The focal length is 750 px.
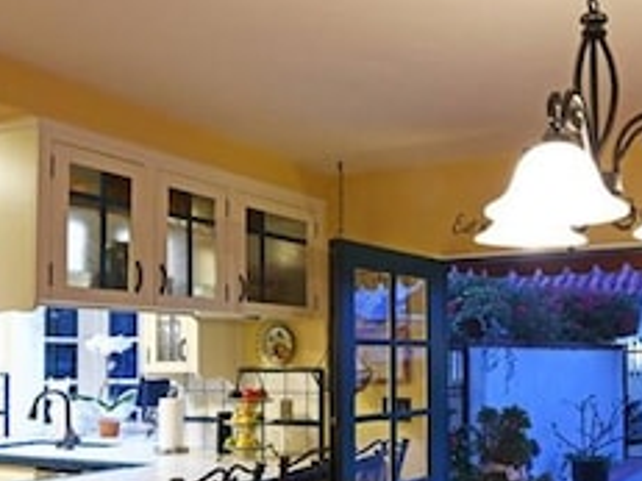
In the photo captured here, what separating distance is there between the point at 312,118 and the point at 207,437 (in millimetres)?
1955

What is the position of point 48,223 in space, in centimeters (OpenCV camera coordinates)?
(-89, -3, 308)

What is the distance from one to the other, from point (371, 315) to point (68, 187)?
1.23m

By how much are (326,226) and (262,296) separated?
2.01 ft

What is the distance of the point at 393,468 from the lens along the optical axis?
3451 millimetres

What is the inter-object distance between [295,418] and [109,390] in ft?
5.24

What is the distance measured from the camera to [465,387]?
13.8ft

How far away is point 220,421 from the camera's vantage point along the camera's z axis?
4.31 metres

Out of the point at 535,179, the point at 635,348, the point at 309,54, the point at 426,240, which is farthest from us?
the point at 635,348

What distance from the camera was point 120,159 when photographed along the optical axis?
334 centimetres

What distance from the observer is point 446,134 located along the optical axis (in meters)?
3.43

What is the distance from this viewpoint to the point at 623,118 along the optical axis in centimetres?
304

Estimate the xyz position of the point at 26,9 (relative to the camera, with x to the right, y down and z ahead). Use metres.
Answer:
(-0.78, -0.63, 2.62)

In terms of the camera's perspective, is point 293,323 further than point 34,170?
Yes

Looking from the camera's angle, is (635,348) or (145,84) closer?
(145,84)

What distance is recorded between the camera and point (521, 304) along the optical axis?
778 cm

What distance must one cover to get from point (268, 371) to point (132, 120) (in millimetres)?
1457

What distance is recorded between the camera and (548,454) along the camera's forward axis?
7506mm

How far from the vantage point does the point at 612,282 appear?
16.7ft

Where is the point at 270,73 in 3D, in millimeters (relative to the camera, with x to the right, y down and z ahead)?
(-133, -572, 2944)

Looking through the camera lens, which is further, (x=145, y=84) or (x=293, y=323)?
(x=293, y=323)

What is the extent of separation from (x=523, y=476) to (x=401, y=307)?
1.51 m

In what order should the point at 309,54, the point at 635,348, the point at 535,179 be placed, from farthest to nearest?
the point at 635,348, the point at 309,54, the point at 535,179
